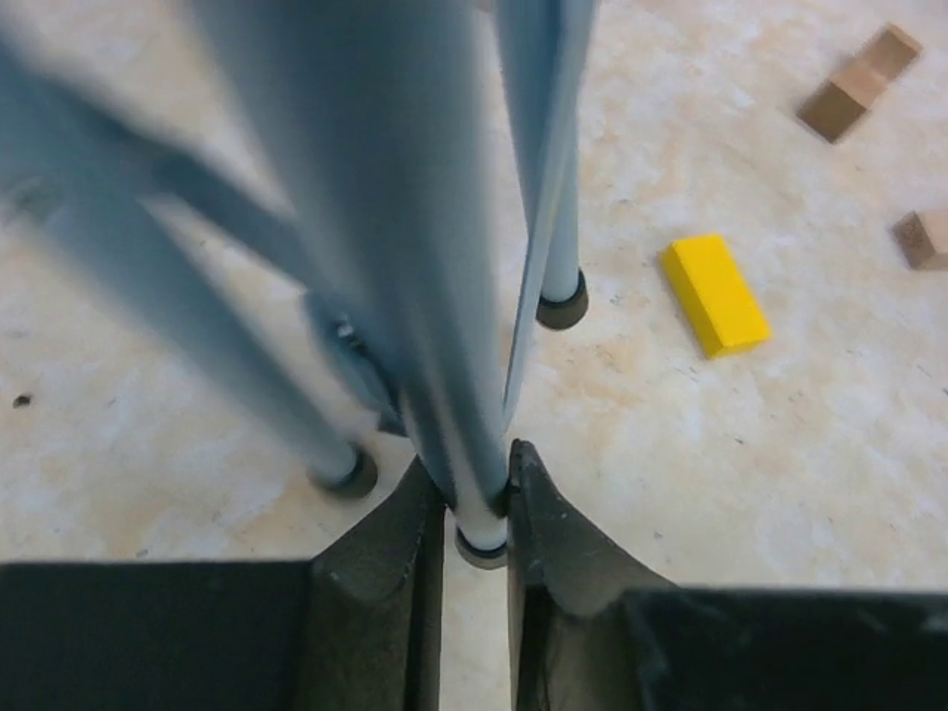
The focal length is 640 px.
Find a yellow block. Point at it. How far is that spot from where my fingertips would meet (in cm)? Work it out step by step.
Where the fingertips would meet: pixel (474, 439), depth: about 14.9 cm
Yellow block: pixel (716, 294), depth: about 25.6 cm
Forward = object depth - fingertip depth = 25.6 - 14.9 = 10.7 cm
Right of the fingertips: about 9.7 cm
Down from the fingertips: about -4.4 cm
Distance = sqrt(forward^2 + right^2 + down^2) = sqrt(10.7^2 + 9.7^2 + (-4.4)^2) = 15.1 cm
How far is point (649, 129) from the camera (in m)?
0.30
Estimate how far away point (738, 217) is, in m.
0.29
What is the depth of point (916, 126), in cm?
34.4
